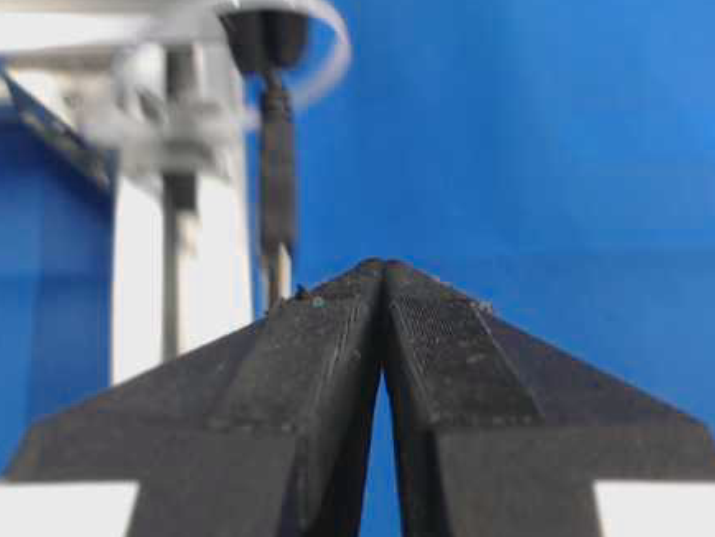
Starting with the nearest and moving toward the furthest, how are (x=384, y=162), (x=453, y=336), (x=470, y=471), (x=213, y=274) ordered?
(x=470, y=471) → (x=453, y=336) → (x=213, y=274) → (x=384, y=162)

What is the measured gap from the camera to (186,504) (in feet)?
0.225

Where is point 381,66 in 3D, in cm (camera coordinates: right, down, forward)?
(0.7, -5.9, 30.6)

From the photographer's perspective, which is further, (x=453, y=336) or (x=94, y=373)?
(x=94, y=373)

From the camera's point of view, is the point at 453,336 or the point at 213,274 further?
the point at 213,274

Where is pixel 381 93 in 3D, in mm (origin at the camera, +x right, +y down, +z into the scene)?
(7, -50, 301)

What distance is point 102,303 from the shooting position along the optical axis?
256 mm

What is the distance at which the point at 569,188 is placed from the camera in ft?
0.941

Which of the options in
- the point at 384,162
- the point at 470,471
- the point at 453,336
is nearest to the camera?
the point at 470,471

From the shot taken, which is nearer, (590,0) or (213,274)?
(213,274)

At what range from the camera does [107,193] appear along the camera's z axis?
10.65 inches

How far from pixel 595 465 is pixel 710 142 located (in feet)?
0.816

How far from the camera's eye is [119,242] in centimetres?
23.8

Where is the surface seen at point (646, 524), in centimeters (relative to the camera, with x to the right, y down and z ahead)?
(1.8, 1.6, 6.6)

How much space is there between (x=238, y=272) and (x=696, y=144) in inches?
5.70

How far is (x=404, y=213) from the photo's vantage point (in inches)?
10.94

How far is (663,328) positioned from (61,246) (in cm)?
15.3

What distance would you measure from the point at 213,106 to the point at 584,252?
10.3cm

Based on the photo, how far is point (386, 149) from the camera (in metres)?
0.289

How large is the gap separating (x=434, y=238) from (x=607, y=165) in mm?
57

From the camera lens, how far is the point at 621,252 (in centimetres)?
27.6

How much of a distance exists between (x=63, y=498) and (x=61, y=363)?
7.23 inches

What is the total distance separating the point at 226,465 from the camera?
0.237 feet
